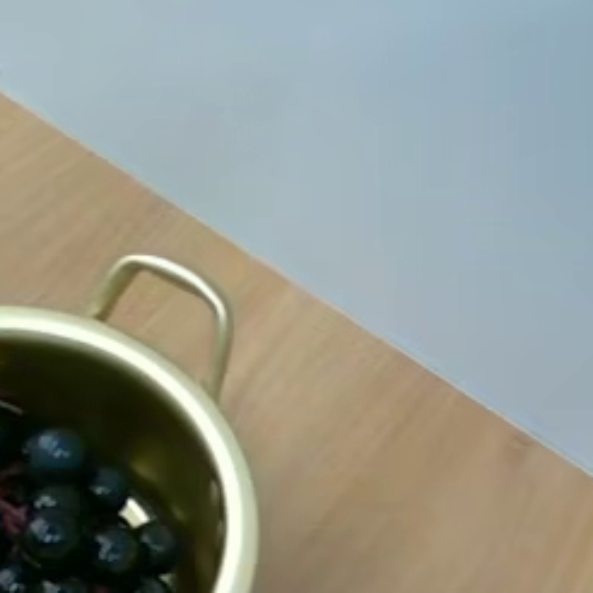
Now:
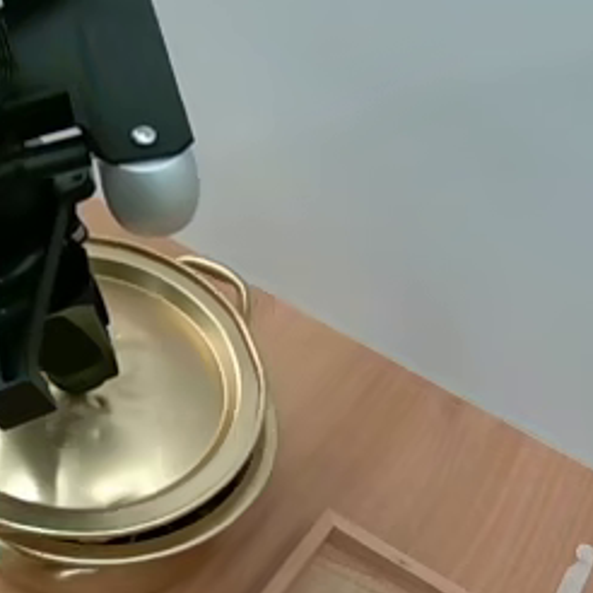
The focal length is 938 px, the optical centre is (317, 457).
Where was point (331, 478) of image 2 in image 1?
[341, 562]
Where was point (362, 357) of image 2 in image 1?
[397, 372]
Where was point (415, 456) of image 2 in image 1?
[460, 527]
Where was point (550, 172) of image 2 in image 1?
out of view
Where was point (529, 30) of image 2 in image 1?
out of view
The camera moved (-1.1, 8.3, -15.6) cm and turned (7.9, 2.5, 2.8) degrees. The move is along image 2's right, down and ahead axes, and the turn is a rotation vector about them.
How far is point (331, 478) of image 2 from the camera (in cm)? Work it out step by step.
In image 1: (341, 562)
Lens distortion: small
Without the rotation = (341, 562) rotated by (-7.9, -2.5, -2.8) degrees = (309, 695)
Disparity in y = 695 − 478 = 217 px
Pixels from centre = 695 − 457 = 238 px
Depth = (focal length × move down − pixels from centre × move ahead) / disparity = (938 × 8.3 − 238 × (-15.6)) / 217 = (7785.4 − (-3712.8)) / 217 = 11498.2 / 217 = 53.0 cm
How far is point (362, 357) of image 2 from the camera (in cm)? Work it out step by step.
In image 1: (397, 372)
Lens distortion: small
Without the rotation = (397, 372) rotated by (-7.9, -2.5, -2.8) degrees = (355, 499)
Disparity in y = 499 − 357 = 142 px
Pixels from centre = 499 − 457 = 42 px
Depth = (focal length × move down − pixels from centre × move ahead) / disparity = (938 × 8.3 − 42 × (-15.6)) / 142 = (7785.4 − (-655.2)) / 142 = 8440.6 / 142 = 59.4 cm
